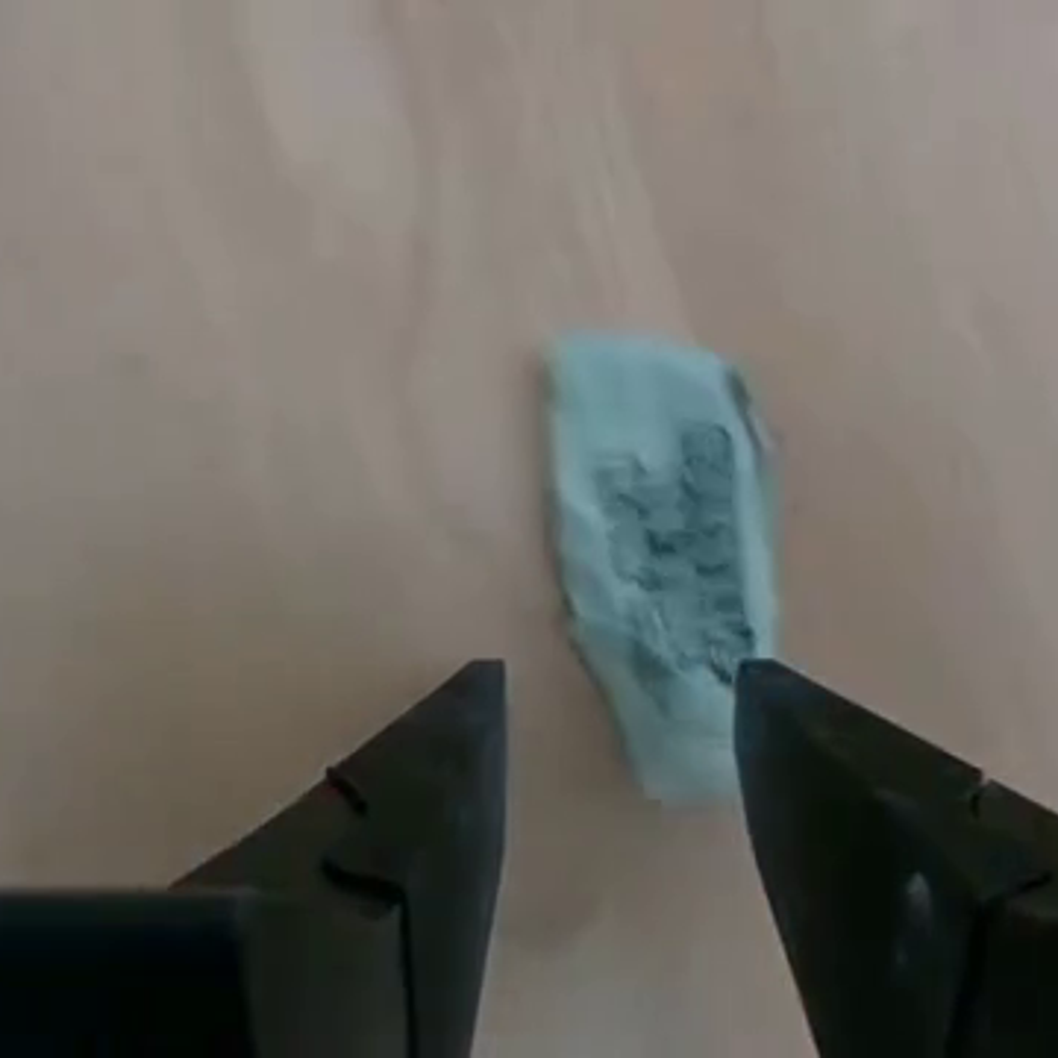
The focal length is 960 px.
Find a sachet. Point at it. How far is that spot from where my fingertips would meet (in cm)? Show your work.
Where the fingertips would meet: at (617, 697), depth ≈ 10.9 cm
Sachet: at (665, 553), depth ≈ 11.9 cm
Ahead = object depth − fingertip depth = 11.9 − 10.9 = 1.0 cm
Right of the fingertips ≈ 0.7 cm
Down from the fingertips ≈ -1.6 cm
Total distance = √(ahead² + right² + down²) = √(1.0² + 0.7² + (-1.6)²) = 2.0 cm
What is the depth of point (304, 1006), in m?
0.04
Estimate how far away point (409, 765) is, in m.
0.08
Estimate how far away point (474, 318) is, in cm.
11.6
